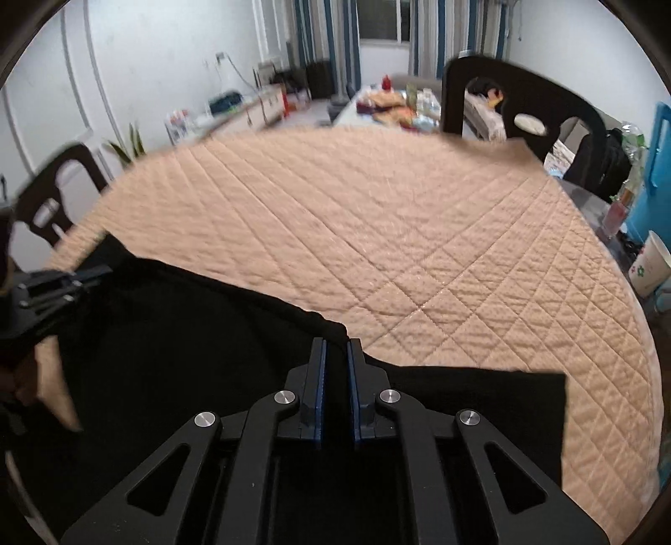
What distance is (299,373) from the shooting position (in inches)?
3.66

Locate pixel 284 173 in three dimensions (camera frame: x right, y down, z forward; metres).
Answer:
(-0.065, -0.143, 0.317)

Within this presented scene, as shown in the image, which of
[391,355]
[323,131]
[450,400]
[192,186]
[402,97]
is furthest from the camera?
[402,97]

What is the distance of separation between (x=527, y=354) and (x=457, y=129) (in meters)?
0.403

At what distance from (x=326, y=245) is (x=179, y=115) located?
185.0 centimetres

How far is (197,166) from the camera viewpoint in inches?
14.68

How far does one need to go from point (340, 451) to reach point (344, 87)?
413.4cm

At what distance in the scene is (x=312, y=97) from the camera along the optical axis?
116.13 inches

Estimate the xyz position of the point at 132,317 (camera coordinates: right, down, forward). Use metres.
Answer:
(-0.181, 0.033, 0.180)

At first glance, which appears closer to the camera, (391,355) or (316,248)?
(391,355)

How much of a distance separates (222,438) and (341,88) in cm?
415.9

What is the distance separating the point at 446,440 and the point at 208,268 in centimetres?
23.4

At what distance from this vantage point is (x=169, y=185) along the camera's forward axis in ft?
1.145

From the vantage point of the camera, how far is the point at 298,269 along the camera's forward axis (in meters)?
0.216

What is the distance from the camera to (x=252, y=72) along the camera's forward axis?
84.44 inches

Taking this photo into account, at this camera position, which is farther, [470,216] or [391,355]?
[470,216]

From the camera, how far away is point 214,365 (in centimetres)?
15.2

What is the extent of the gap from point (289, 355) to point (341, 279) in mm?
78

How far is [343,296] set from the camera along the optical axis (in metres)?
0.198

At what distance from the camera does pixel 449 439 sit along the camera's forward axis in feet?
0.197

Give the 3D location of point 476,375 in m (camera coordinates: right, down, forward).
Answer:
(0.085, 0.056, 0.130)

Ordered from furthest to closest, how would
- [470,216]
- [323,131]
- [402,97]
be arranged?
[402,97]
[323,131]
[470,216]
